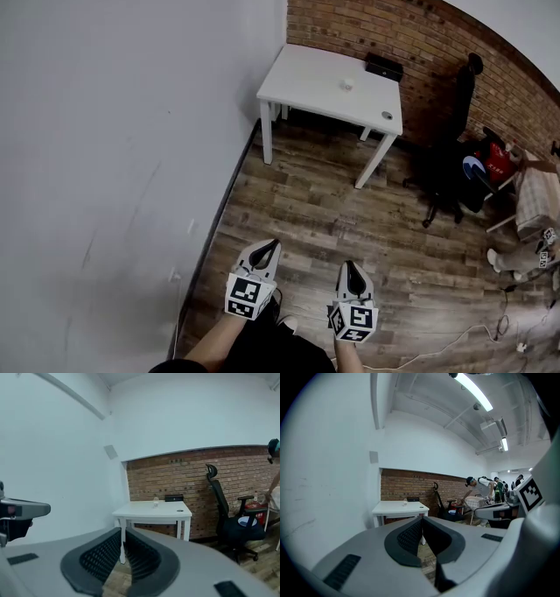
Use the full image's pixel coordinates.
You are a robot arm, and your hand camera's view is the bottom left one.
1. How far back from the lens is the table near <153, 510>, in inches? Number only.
39.6
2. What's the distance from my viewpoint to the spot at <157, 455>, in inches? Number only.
52.2
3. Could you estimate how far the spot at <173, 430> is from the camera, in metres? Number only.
1.193
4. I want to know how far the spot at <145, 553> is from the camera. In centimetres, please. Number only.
6.9
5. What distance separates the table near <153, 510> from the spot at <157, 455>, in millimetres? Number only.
770
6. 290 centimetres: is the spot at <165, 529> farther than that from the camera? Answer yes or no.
No.
